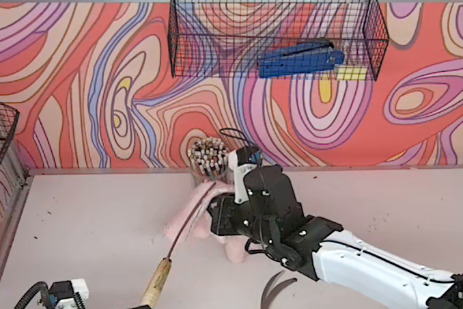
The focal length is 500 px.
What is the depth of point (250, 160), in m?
0.801
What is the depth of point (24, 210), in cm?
115.5
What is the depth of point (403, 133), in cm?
118.9
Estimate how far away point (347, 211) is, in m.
1.139
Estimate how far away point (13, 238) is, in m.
1.104
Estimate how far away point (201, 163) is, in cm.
99.1
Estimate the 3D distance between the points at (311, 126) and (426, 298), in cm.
70.1
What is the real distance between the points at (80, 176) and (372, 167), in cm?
73.6
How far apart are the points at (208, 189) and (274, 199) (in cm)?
22.3
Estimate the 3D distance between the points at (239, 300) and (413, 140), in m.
0.589
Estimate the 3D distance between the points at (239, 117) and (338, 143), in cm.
25.3
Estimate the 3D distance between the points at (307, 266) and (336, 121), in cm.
58.8
